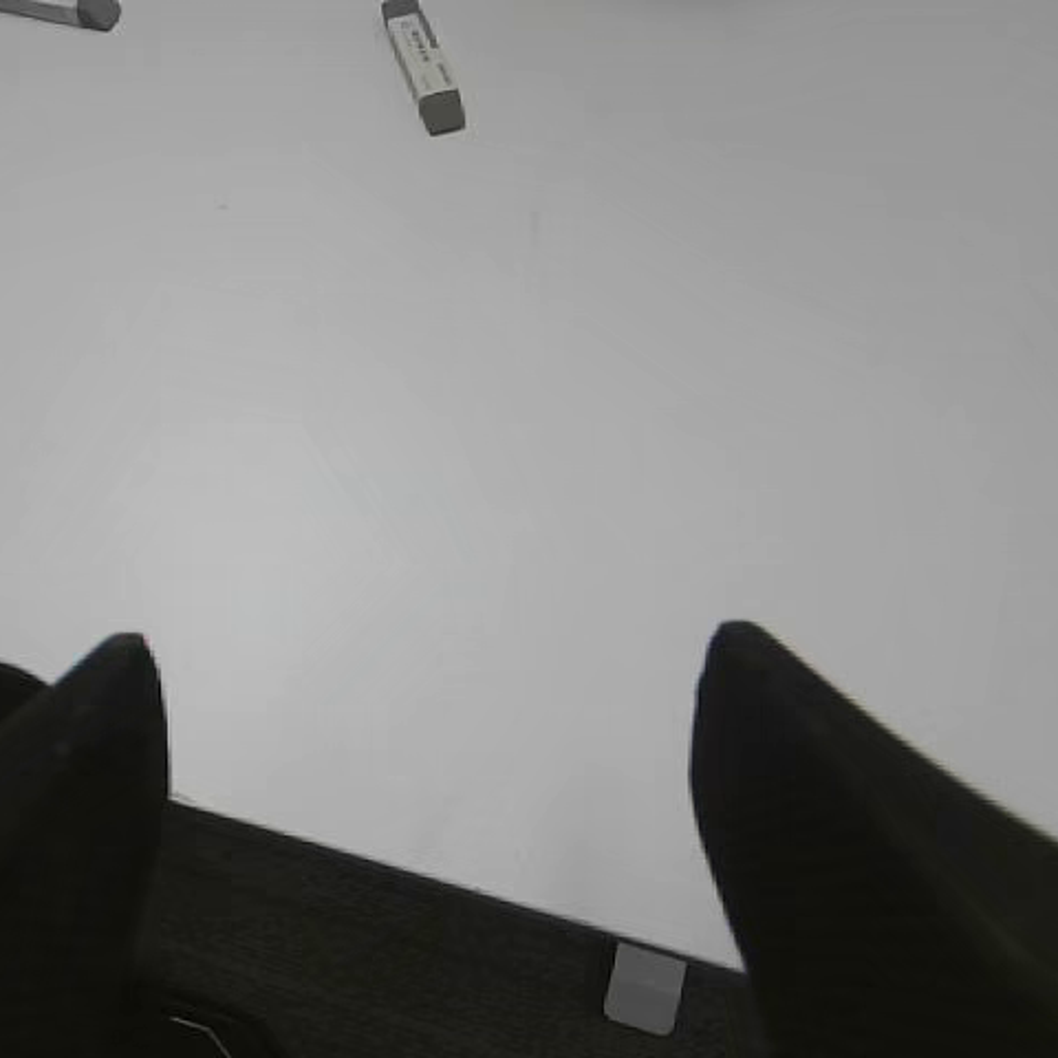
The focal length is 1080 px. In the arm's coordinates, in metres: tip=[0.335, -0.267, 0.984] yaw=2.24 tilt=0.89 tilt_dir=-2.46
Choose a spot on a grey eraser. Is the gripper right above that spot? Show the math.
Grey eraser: at (426, 67)
Going straight down, the gripper lands at: (445, 990)
Gap right in the picture ~ 0.000 m
Gap up in the picture ~ 0.306 m
Picture right, in the arm's axes = (cos(yaw), sin(yaw)) = (cos(2.24), sin(2.24)) = (-0.620, 0.784)
Picture up, in the arm's axes = (-sin(yaw), cos(yaw)) = (-0.784, -0.620)
Move = gap right * picture right + gap up * picture up = 0.000 * (-0.620, 0.784) + 0.306 * (-0.784, -0.620) = (-0.240, -0.190) m
New position = tip + move = (0.335, -0.267) + (-0.240, -0.190) = (0.095, -0.457) m
Distance to move = sqrt((-0.240)**2 + (-0.190)**2) = 0.306 m
Lined up (within 0.02 m)? 0.306 >= 0.02, so no
